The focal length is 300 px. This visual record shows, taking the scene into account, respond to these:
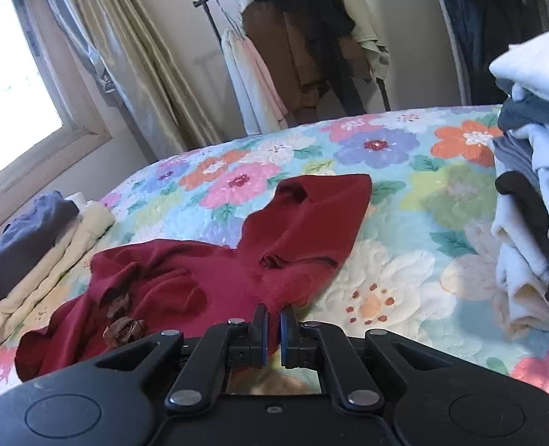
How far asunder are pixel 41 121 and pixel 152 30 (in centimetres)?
69.1

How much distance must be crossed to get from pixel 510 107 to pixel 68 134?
1563mm

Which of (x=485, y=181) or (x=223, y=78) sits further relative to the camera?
(x=223, y=78)

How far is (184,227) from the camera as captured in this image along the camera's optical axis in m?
0.487

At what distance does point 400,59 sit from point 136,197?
0.969 metres

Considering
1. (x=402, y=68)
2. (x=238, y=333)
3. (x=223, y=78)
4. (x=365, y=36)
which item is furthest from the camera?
(x=223, y=78)

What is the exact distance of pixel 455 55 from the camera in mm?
688

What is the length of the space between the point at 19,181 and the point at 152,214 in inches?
35.36

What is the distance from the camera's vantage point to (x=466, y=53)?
0.630 meters

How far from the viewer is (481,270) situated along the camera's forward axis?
0.736 ft

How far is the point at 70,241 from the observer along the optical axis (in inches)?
22.45

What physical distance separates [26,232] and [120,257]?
337 millimetres

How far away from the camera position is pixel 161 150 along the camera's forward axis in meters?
1.310

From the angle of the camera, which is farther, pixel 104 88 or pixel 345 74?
pixel 104 88

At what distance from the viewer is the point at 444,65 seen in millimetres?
828

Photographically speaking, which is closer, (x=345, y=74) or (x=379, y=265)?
(x=379, y=265)

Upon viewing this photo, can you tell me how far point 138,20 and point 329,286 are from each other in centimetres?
147.0

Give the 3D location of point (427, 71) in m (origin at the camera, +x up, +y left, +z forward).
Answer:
(0.546, -0.537, 0.870)

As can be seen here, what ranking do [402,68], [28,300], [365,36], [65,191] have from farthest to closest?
[65,191], [402,68], [365,36], [28,300]

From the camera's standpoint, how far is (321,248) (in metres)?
0.285

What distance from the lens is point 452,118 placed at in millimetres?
490

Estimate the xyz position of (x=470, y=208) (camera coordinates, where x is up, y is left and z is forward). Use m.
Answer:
(0.020, -0.223, 0.290)

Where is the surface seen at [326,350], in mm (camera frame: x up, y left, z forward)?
(-34, -14, 75)
